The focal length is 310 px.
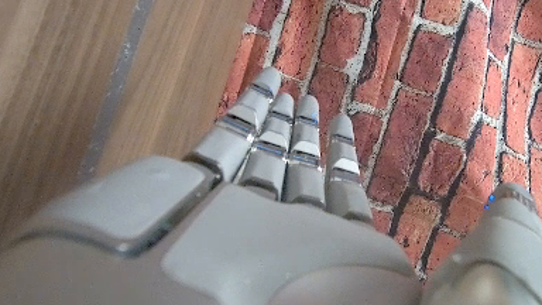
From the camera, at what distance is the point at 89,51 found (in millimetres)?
210

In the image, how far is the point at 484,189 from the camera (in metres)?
0.450

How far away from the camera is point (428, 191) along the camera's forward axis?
1.598 feet

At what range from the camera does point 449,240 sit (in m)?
0.509

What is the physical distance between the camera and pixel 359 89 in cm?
48.2

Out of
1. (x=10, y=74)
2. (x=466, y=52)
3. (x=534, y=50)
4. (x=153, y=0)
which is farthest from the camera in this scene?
(x=534, y=50)

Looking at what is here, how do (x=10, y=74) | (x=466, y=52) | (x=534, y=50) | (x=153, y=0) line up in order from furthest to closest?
(x=534, y=50) → (x=466, y=52) → (x=153, y=0) → (x=10, y=74)

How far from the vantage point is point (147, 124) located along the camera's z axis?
30.9 centimetres

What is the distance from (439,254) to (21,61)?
0.582 meters

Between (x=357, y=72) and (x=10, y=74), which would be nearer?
(x=10, y=74)

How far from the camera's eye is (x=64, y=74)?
0.652 feet

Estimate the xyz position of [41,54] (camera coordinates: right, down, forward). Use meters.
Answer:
(-0.110, -0.046, 0.181)

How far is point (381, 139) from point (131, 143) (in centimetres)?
35.2

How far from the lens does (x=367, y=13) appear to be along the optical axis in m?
0.464

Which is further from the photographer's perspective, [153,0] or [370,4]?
[370,4]

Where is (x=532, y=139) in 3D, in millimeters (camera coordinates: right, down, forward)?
(471, -20, 482)

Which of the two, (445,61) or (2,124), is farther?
(445,61)

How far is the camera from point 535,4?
0.451 metres

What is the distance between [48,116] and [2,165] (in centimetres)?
3.0

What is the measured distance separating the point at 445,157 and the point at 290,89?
0.903 feet

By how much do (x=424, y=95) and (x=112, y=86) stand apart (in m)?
0.409

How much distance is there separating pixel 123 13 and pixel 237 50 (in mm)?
288

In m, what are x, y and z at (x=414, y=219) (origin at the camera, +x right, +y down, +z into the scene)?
(0.251, 0.109, 0.517)
